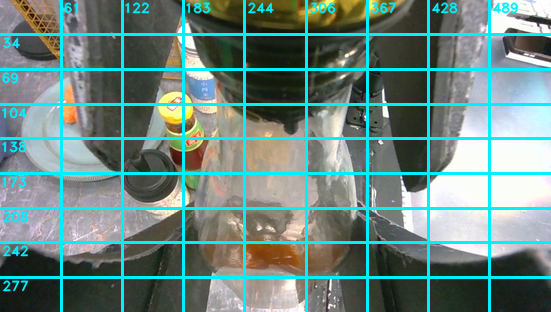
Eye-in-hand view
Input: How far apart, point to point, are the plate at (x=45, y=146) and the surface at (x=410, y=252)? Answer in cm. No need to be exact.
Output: ~53cm.
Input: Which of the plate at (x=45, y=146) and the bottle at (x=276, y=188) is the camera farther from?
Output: The plate.
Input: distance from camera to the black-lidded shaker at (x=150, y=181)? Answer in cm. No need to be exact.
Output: ~33cm.
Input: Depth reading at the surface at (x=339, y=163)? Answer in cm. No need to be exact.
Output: ~8cm.
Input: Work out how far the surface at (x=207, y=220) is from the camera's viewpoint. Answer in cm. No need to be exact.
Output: ~9cm.
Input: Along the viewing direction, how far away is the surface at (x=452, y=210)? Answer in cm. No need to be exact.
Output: ~47cm.
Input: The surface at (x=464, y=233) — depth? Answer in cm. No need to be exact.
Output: ~45cm.
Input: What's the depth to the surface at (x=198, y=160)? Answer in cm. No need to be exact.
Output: ~36cm.
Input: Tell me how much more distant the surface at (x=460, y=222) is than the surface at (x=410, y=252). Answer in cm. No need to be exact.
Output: ~39cm.
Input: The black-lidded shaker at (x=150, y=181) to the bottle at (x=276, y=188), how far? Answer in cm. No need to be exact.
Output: ~29cm.
